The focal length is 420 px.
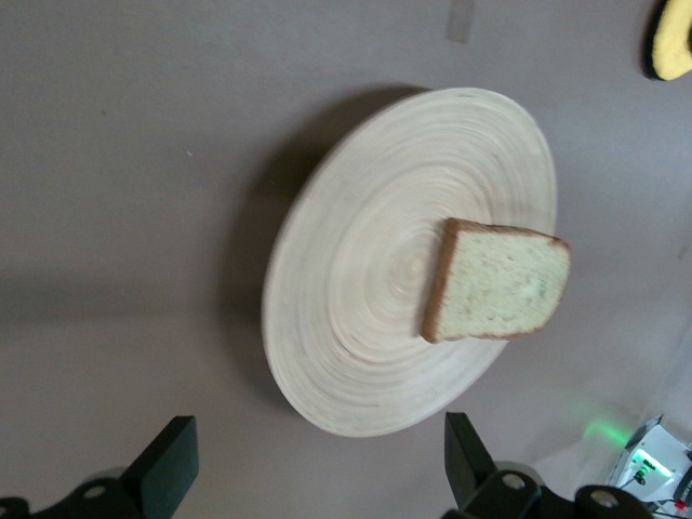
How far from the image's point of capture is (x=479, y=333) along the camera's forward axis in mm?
407

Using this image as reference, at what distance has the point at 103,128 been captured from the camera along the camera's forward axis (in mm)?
217

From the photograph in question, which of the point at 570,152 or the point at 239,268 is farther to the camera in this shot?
the point at 570,152

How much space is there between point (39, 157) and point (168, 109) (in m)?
0.067

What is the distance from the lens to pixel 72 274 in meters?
0.236

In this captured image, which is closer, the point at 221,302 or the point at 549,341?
the point at 221,302

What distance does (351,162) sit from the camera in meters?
0.269

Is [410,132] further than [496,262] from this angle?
No

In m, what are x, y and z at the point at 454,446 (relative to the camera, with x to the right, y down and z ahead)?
(0.033, 0.058, 0.132)

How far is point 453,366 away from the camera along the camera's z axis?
43.1 centimetres

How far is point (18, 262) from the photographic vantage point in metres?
0.220

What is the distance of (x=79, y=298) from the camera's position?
9.55 inches

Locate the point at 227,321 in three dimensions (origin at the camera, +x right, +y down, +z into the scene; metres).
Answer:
(-0.088, 0.042, 0.303)

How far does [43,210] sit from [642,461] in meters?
1.325

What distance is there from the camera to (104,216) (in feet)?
0.765

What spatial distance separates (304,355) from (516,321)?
0.225 meters

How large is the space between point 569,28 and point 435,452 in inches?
19.36

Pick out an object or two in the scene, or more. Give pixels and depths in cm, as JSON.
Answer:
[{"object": "plate", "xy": [357, 324], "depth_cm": 35.3}]
